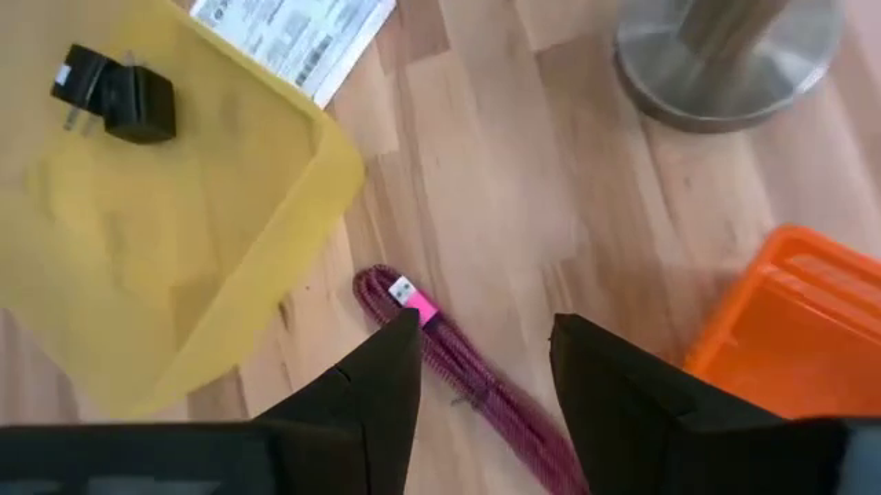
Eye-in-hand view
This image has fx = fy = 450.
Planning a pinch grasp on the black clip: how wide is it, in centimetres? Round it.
~4 centimeters
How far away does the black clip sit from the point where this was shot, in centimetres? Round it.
~28 centimeters
